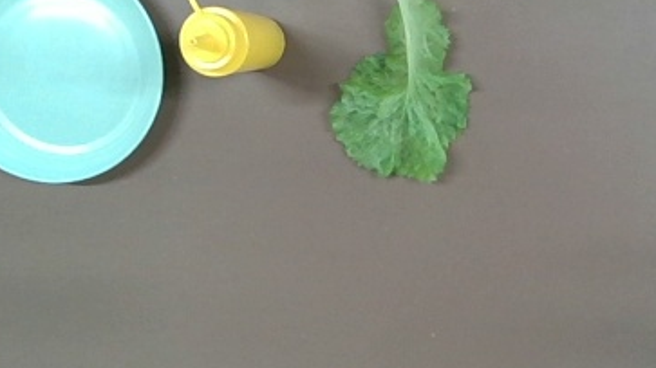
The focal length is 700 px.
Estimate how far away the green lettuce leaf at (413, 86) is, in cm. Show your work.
Physical size ~ 14.4 cm
Edge pixels: (371, 170), (445, 23)
Size in the image = sqrt((445 - 371)**2 + (170 - 23)**2) = 165 px
Distance from the camera = focal length * physical size / size in the image = 700 * 14.4 / 165 = 61.1 cm
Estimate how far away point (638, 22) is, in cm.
61.0
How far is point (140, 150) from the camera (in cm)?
63.0
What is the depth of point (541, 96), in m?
0.620
